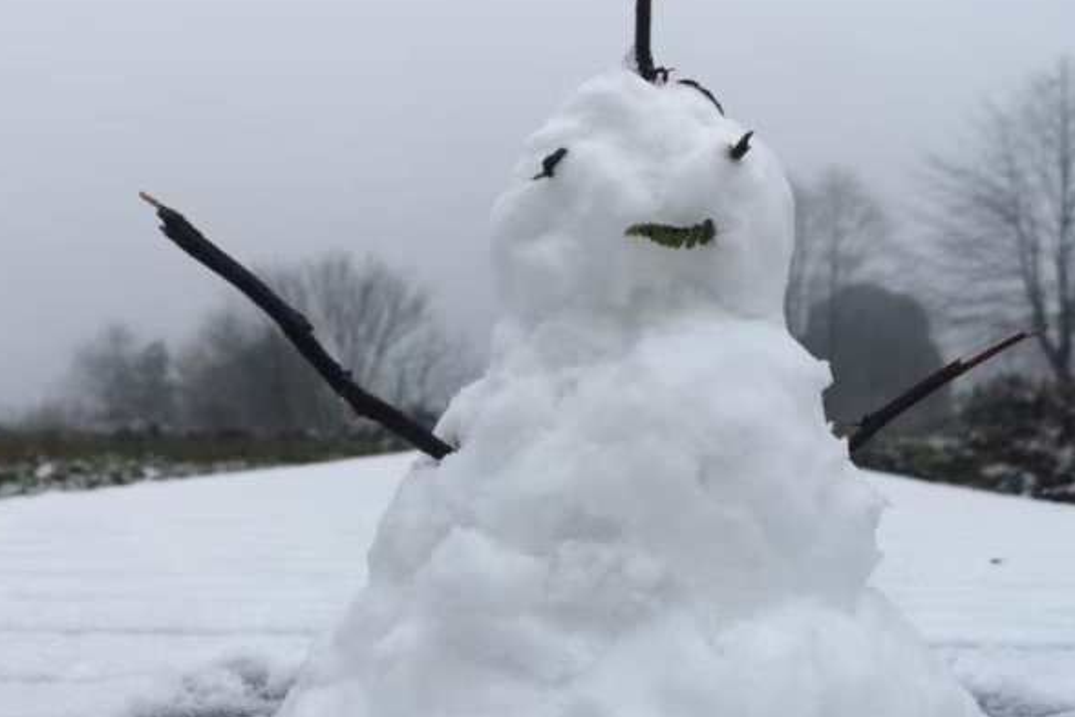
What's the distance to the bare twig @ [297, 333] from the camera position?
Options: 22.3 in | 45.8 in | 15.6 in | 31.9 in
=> 22.3 in
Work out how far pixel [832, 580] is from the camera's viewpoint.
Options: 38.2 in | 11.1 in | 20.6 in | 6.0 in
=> 20.6 in
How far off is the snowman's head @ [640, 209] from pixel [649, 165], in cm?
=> 2.2 cm
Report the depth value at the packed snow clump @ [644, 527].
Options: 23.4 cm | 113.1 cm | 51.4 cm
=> 51.4 cm
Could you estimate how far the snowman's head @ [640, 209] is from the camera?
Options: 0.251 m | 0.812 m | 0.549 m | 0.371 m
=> 0.549 m
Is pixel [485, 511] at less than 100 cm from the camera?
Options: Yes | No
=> Yes
